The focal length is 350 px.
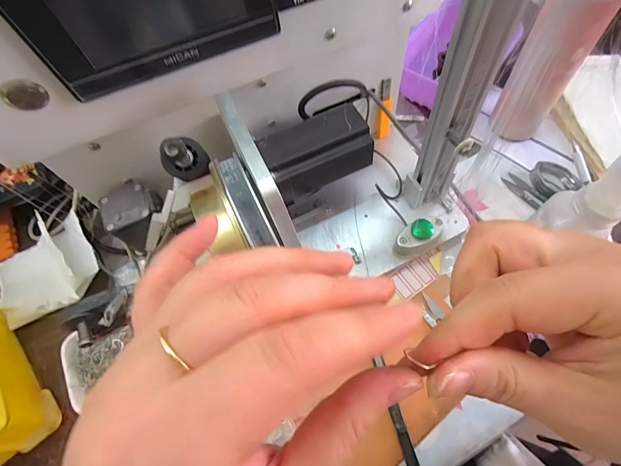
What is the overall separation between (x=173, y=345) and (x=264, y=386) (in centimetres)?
3.1

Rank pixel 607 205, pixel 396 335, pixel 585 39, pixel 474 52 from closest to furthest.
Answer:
pixel 396 335 → pixel 474 52 → pixel 607 205 → pixel 585 39

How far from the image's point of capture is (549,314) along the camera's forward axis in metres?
0.106

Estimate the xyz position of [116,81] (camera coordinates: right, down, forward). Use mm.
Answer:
(-119, -94, 230)

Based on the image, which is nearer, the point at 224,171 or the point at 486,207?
the point at 224,171

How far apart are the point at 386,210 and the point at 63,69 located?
31.0cm

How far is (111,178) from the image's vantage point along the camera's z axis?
346 mm

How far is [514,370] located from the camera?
114mm

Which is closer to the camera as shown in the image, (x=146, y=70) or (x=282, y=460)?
(x=282, y=460)

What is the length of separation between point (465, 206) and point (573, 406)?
32.2 cm

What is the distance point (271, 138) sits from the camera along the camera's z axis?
1.110 feet

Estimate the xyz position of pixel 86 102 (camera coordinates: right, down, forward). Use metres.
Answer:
(-0.139, -0.082, 0.233)

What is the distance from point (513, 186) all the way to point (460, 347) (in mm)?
388

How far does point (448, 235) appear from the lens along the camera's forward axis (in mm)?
390

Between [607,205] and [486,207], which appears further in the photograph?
[486,207]

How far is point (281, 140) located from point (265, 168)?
0.129 meters

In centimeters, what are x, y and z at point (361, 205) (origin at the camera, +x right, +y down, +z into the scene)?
(6.2, -3.4, 41.9)

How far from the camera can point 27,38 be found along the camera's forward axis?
194 millimetres

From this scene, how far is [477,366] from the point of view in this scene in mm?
113

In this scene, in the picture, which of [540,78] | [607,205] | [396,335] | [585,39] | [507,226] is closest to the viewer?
[396,335]

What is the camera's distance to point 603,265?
0.343 feet

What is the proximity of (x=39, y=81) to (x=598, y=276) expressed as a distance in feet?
0.952

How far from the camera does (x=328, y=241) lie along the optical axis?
1.310ft
